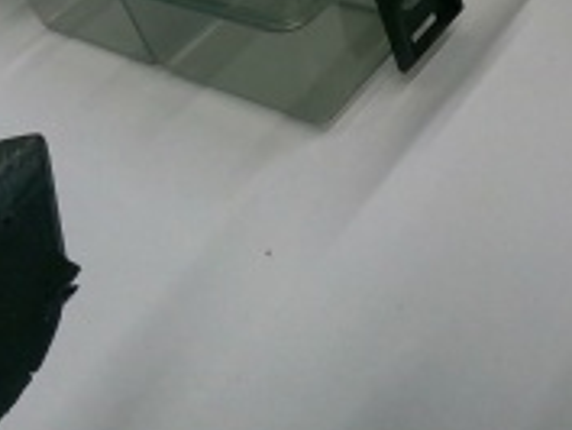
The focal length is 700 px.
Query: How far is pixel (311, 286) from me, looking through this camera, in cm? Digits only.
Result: 14.9
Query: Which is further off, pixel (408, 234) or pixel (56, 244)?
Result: pixel (408, 234)
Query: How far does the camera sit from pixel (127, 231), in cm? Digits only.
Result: 17.4
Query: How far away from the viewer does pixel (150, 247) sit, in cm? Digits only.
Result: 16.8
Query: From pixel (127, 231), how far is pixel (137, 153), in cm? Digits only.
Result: 2.7
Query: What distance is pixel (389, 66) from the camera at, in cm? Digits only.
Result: 18.6
